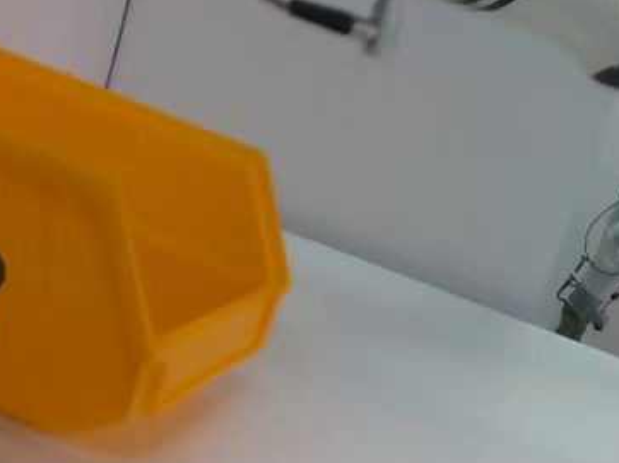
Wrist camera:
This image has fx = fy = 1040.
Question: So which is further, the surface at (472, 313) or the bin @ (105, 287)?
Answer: The surface at (472, 313)

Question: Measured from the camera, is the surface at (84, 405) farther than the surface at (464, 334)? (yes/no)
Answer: No

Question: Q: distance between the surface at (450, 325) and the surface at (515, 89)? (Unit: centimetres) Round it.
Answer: 20 centimetres

